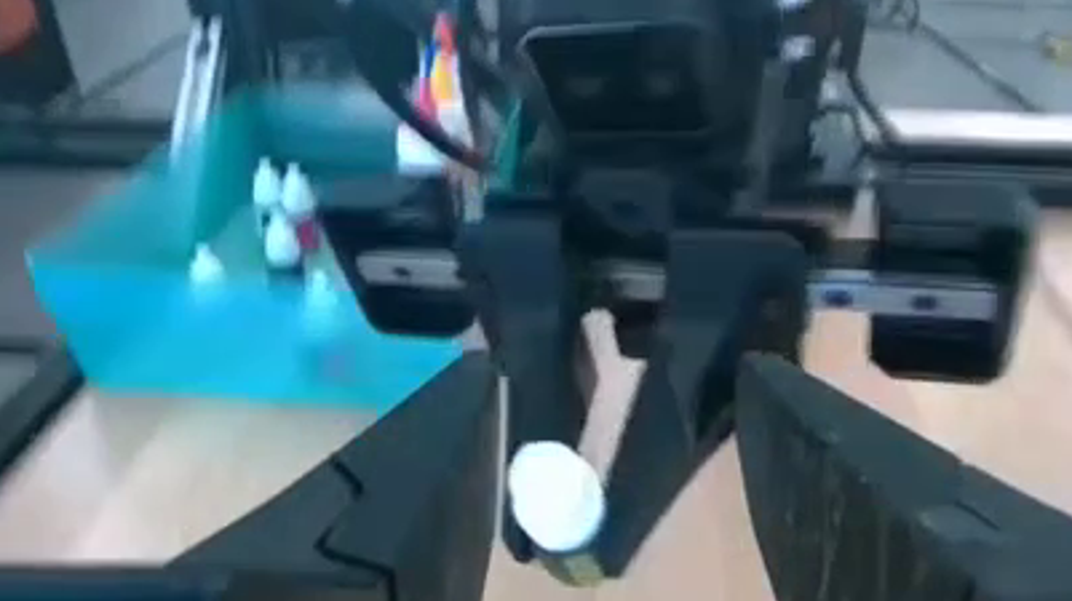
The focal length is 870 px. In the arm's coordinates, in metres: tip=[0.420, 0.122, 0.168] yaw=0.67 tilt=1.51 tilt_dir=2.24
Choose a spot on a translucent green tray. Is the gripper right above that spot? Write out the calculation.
Translucent green tray: pixel (188, 300)
Where the gripper would land: below the picture
Gap right in the picture ≈ -0.158 m
Gap up in the picture ≈ 0.226 m
Picture right, in the arm's axes = (cos(yaw), sin(yaw)) = (cos(0.67), sin(0.67)) = (0.784, 0.621)
Picture up, in the arm's axes = (-sin(yaw), cos(yaw)) = (-0.621, 0.784)
Move = gap right · picture right + gap up · picture up = -0.158 · (0.784, 0.621) + 0.226 · (-0.621, 0.784) = (-0.264, 0.079) m
Goal = tip + move = (0.420, 0.122) + (-0.264, 0.079) = (0.156, 0.201) m
Distance to move = √((-0.264)² + 0.079²) = 0.276 m
Lined up (within 0.02 m)? 0.276 ≥ 0.02, so no
